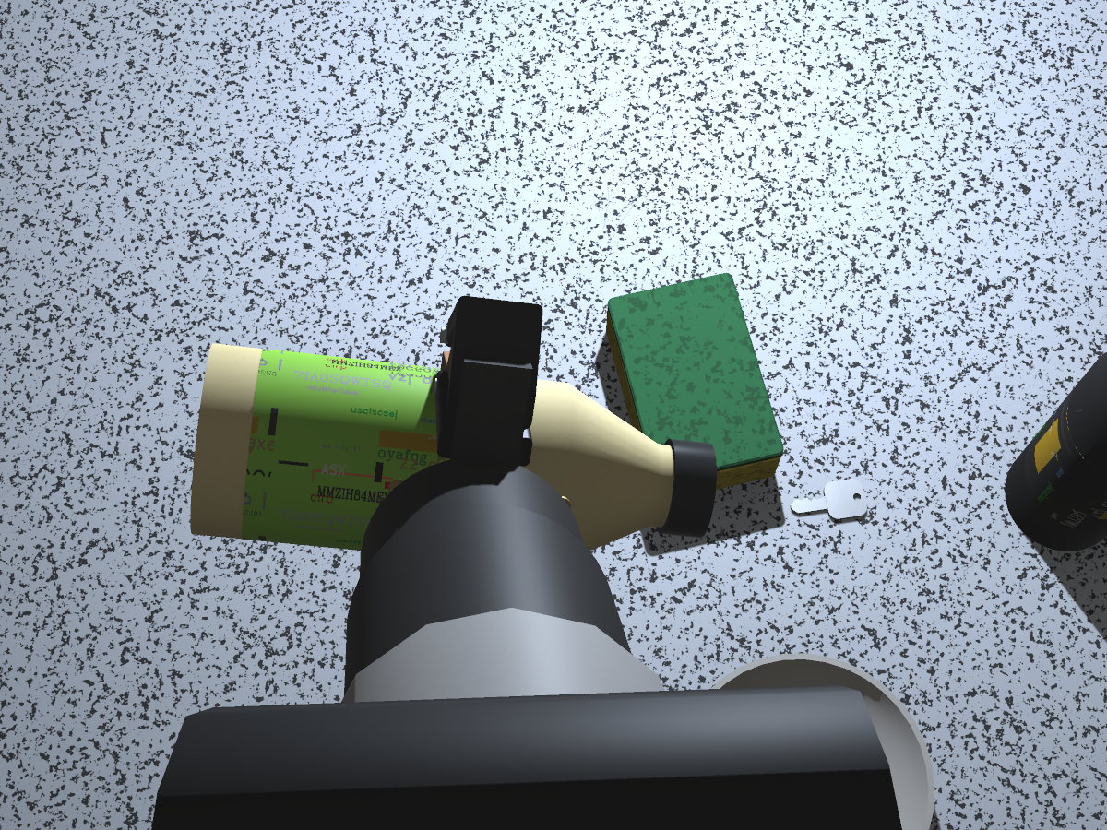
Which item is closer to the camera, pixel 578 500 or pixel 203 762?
pixel 203 762

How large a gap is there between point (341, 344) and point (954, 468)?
1.087 feet

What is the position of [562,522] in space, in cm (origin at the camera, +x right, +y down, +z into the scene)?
(0.2, 2.7, 41.6)

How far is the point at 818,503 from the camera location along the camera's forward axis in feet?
2.864

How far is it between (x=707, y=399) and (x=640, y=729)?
1.978ft

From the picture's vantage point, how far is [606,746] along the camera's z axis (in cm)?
25.2

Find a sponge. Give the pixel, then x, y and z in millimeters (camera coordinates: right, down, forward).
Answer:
(696, 373), at (73, -21, 858)

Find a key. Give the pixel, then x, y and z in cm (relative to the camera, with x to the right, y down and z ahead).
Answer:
[836, 501], at (14.6, 4.5, 87.3)

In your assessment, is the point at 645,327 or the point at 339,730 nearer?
the point at 339,730

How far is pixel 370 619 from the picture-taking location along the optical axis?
365mm

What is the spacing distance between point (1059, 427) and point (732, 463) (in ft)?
0.519

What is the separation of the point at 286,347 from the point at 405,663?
0.608 meters

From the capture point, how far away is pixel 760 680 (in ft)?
2.716

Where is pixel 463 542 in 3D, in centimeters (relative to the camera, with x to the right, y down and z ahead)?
(-2.0, 2.8, 37.4)

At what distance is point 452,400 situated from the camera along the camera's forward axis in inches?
17.38

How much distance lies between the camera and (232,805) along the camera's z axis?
24.2 cm

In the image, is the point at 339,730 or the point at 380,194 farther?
the point at 380,194

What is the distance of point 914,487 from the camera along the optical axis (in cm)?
87.8

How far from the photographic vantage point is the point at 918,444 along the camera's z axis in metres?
0.886
